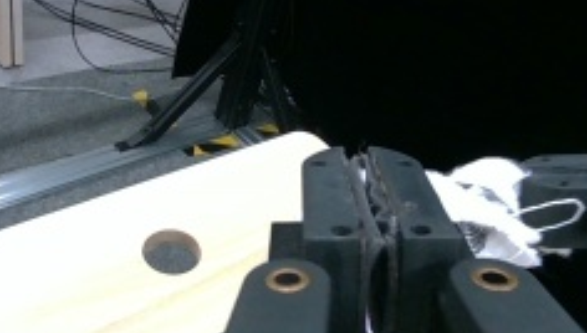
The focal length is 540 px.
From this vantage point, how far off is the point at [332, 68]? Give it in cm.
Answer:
135.7
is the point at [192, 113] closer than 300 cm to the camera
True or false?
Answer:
true
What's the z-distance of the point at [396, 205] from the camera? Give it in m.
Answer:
0.086
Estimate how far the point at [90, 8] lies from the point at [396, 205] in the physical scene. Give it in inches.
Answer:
81.4
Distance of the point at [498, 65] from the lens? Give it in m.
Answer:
1.040
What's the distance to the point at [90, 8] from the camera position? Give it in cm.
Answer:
193.2
